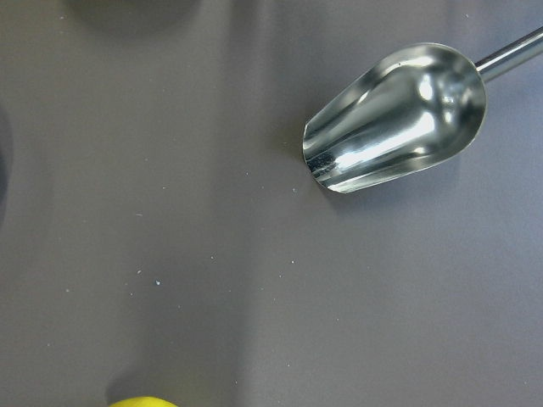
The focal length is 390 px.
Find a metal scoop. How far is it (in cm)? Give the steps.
Pixel: (394, 114)
Edge pixels: (408, 48), (445, 159)
Size in the image = √((445 − 408)² + (159 − 48)²) = 117 px
Physical size ≈ 9.4 cm
Depth = focal length × physical size / size in the image = 390 × 9.4 / 117 = 31.3 cm
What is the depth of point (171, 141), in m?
0.351
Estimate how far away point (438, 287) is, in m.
0.334
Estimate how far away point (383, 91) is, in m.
0.323
